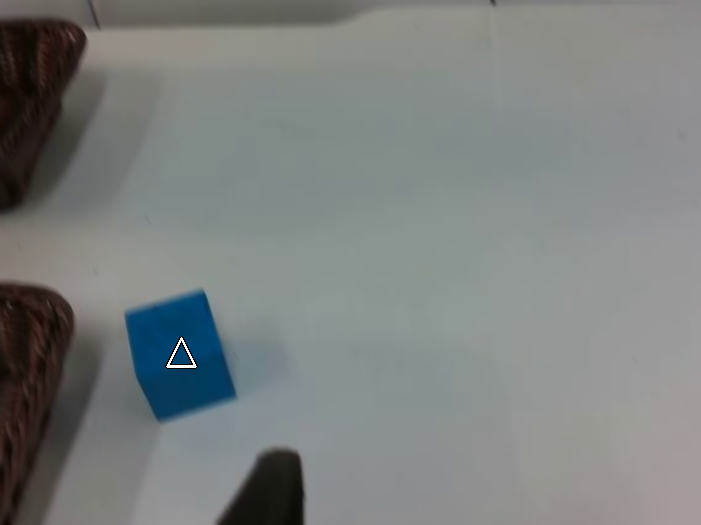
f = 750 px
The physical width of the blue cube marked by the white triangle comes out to 4.9 centimeters.
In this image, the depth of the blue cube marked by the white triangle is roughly 41.8 centimeters.
